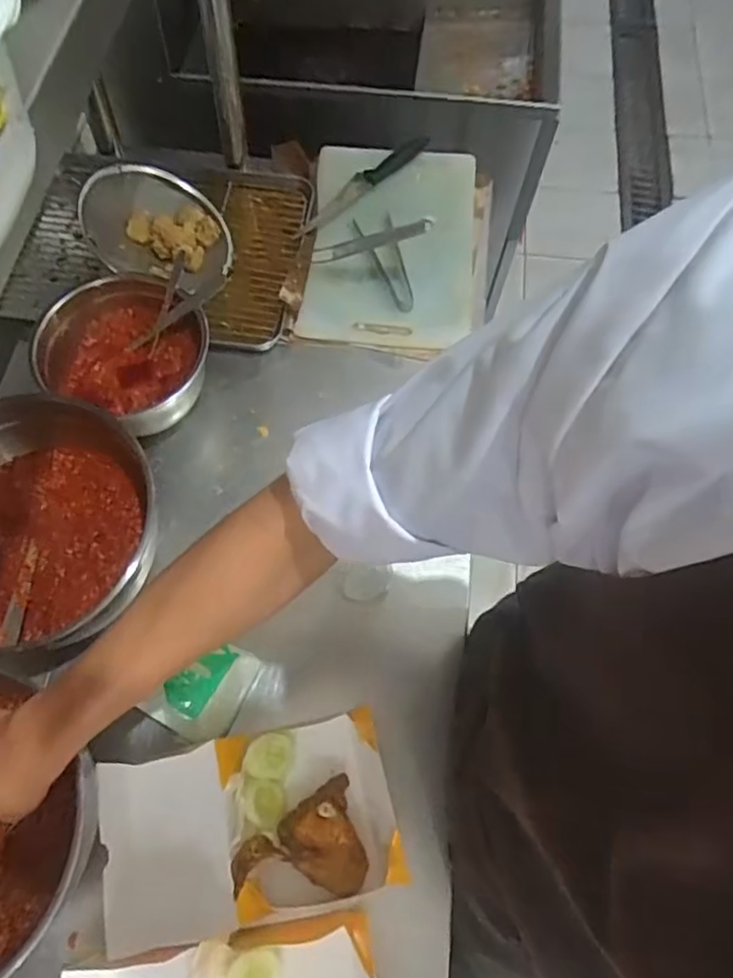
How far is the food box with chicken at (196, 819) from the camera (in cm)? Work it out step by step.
Edges: (103, 872), (394, 809)
Physical span ≈ 27.4 cm
Span in the image = √((394 − 103)² + (872 − 809)²) = 298 px
Focal length ≈ 630 px
Distance from the camera = focal length × physical span ÷ span in the image = 630 × 27.4 ÷ 298 = 57.9 cm
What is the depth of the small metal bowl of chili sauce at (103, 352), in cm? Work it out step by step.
Edges: (41, 319), (199, 396)
Physical span ≈ 20.3 cm
Span in the image = √((199 − 41)² + (396 − 319)²) = 176 px
Distance from the camera = focal length × physical span ÷ span in the image = 630 × 20.3 ÷ 176 = 72.7 cm
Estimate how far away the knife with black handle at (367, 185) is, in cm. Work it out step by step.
Edges: (295, 237), (426, 138)
Physical span ≈ 23.1 cm
Span in the image = √((426 − 295)² + (237 − 138)²) = 164 px
Distance from the camera = focal length × physical span ÷ span in the image = 630 × 23.1 ÷ 164 = 88.7 cm
